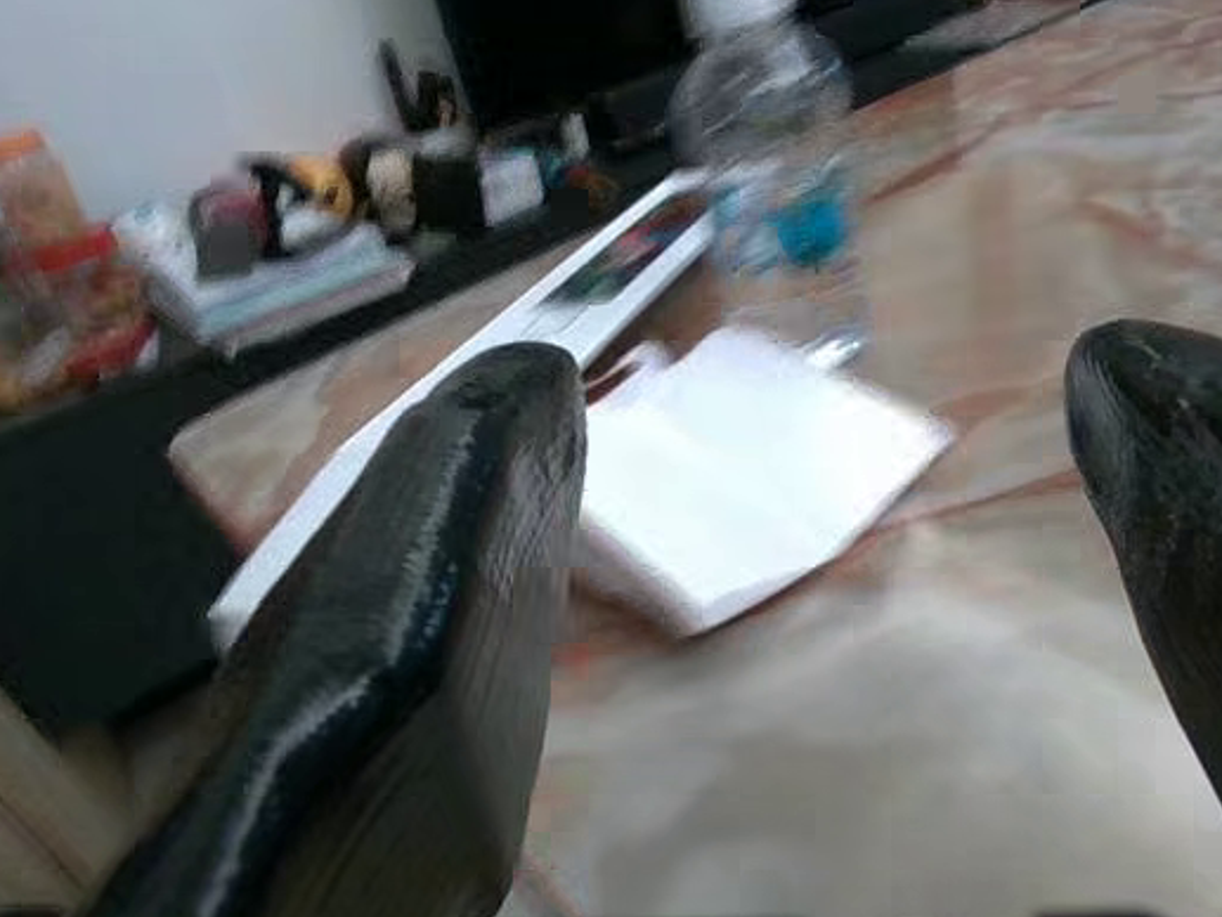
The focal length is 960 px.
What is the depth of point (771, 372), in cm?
30.0
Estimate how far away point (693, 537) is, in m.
0.24
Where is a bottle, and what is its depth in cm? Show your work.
Position in the image: (764, 98)
Edges: (694, 163), (842, 151)
Size in the image = √((842 − 694)² + (163 − 151)²) = 148 px
Physical size ≈ 4.8 cm
Distance from the camera = focal length × physical size ÷ size in the image = 960 × 4.8 ÷ 148 = 31.1 cm
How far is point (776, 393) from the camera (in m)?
0.29
